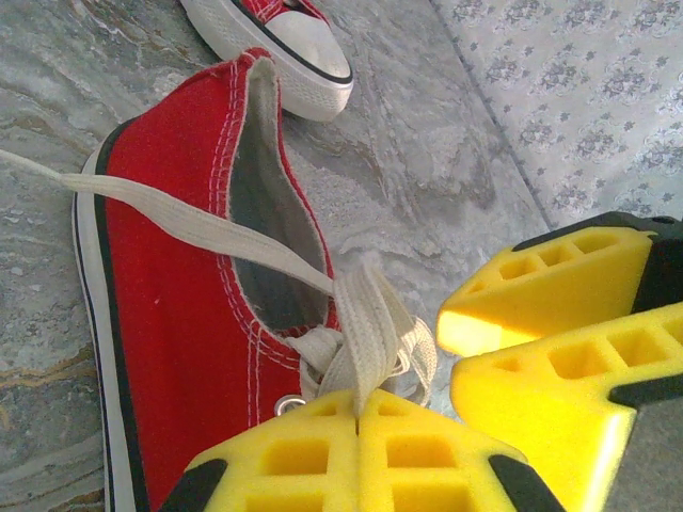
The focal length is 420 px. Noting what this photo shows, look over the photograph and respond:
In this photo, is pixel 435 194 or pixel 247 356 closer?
pixel 247 356

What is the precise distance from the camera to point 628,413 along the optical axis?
7.4cm

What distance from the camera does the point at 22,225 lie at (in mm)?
131

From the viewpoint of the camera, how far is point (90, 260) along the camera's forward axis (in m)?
0.128

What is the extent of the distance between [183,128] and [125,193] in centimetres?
2.5

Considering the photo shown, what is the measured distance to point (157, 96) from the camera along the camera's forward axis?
0.619ft

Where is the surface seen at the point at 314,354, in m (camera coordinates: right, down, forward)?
(-0.007, 0.022, 0.094)

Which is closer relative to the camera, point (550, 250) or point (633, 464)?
point (633, 464)

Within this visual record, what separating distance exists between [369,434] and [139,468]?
73mm

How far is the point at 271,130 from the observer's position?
0.442ft

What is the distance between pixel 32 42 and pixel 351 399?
0.177 meters

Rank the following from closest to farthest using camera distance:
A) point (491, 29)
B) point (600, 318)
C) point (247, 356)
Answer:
point (247, 356), point (600, 318), point (491, 29)

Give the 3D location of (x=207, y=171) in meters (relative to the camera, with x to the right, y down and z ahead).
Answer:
(-0.040, -0.024, 0.119)

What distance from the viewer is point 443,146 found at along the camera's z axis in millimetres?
428

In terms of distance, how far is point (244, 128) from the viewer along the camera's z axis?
13.1 centimetres

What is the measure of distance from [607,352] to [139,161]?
0.131 metres

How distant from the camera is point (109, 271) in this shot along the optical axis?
0.387 ft
